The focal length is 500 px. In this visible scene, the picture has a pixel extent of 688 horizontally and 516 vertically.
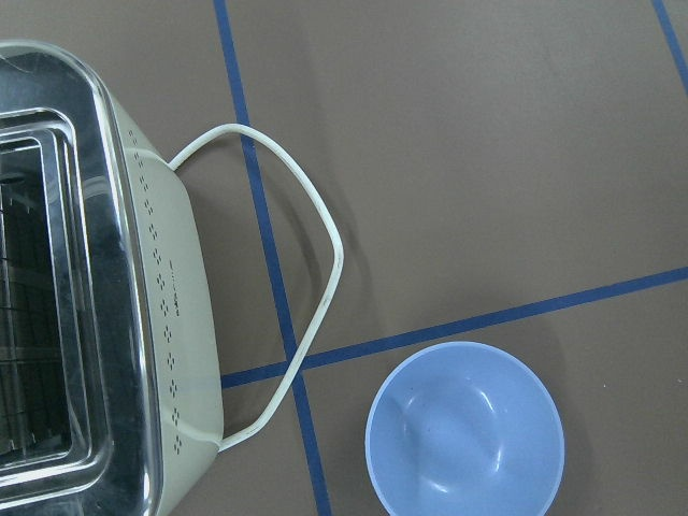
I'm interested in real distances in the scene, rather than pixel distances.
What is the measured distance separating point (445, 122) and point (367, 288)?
0.534ft

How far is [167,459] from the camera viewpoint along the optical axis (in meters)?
0.23

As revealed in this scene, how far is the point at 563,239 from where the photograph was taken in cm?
42.6

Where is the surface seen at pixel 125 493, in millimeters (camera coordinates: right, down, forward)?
(-94, 101, 215)

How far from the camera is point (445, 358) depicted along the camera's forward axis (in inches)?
14.65

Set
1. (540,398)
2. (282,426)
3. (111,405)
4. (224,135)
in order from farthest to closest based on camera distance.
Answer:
1. (224,135)
2. (282,426)
3. (540,398)
4. (111,405)

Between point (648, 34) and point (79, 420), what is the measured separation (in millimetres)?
544

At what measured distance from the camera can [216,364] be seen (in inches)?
14.30

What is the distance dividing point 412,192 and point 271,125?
135 mm

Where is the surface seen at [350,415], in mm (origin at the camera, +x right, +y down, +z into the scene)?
(5, 124, 399)

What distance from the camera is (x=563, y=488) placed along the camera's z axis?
1.310ft

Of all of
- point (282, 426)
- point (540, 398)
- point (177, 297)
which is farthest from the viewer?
point (282, 426)

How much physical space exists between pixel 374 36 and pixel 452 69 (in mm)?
76

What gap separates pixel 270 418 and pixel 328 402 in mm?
47

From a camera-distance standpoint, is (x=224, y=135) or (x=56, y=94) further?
(x=224, y=135)

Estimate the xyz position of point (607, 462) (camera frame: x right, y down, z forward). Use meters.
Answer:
(0.213, 0.164, 0.401)

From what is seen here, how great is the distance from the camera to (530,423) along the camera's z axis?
1.222 ft

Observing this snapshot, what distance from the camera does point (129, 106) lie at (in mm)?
426

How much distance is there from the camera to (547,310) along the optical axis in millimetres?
417

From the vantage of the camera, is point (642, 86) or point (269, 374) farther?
point (642, 86)

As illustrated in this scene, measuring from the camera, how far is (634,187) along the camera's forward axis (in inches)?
17.17

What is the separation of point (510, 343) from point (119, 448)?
30.7 centimetres

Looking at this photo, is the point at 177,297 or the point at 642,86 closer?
the point at 177,297
